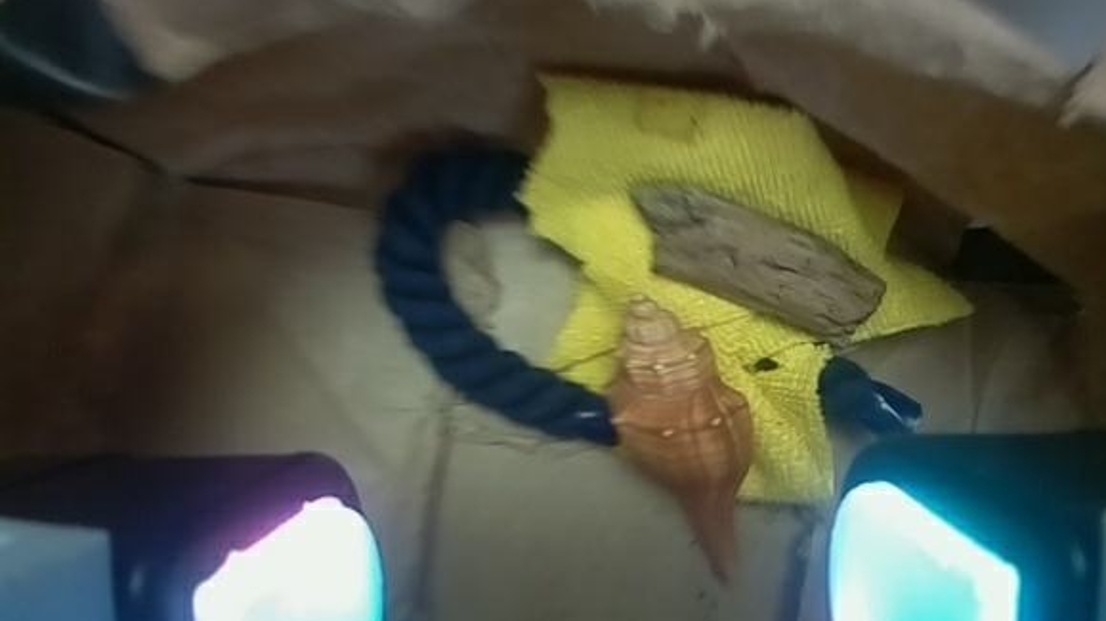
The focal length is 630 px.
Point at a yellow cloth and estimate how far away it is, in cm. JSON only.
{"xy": [717, 180], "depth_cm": 15.4}
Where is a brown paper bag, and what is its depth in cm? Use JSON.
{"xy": [289, 20], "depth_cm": 9.2}
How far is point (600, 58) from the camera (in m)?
0.138
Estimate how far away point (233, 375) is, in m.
0.171
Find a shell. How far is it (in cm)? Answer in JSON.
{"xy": [682, 415], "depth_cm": 14.6}
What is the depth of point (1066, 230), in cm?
11.6
